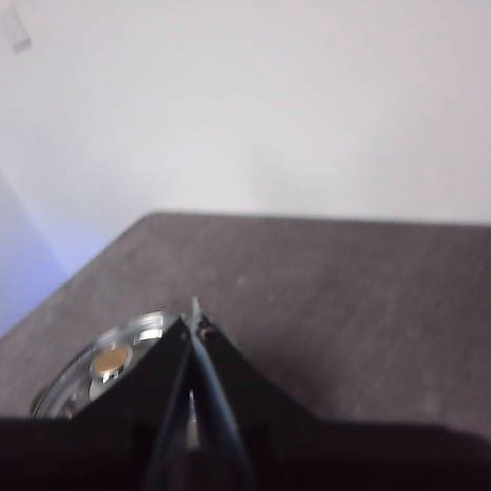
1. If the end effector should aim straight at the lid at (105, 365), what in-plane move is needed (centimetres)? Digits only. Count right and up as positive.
-8.8, -22.6
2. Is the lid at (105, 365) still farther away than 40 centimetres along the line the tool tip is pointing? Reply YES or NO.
NO
